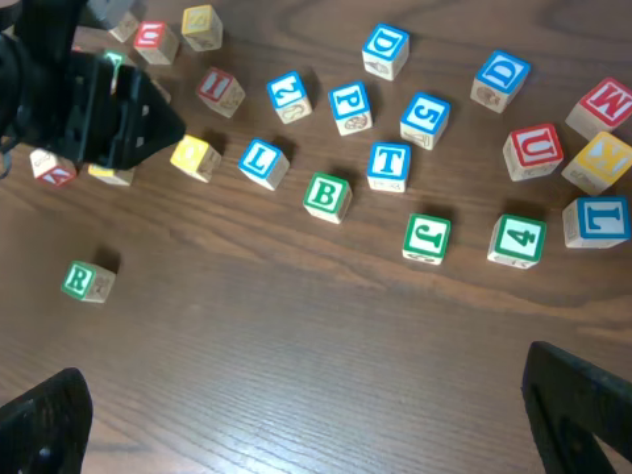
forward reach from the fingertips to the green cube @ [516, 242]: 20.1 cm
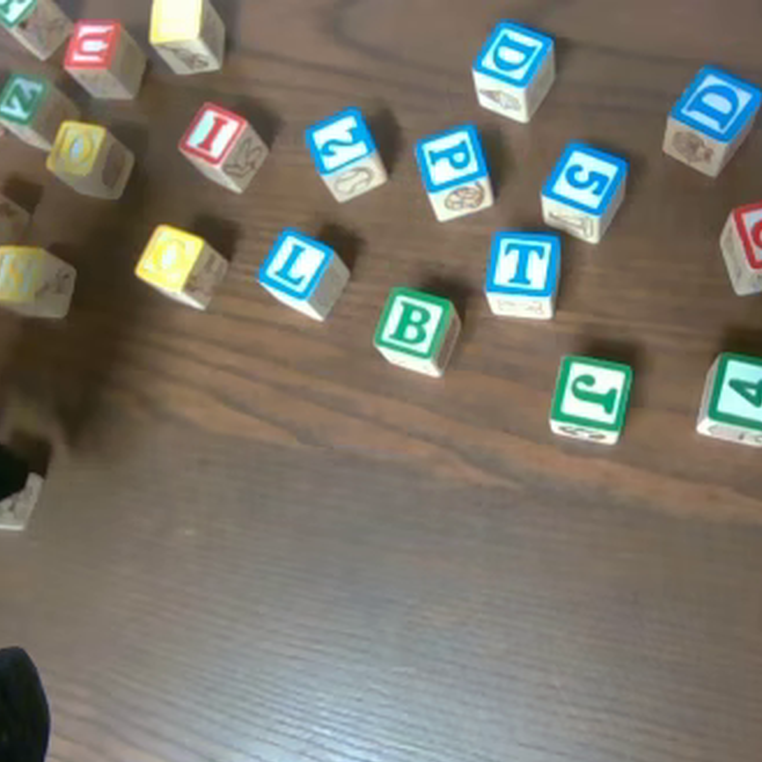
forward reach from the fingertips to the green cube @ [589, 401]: 22.1 cm
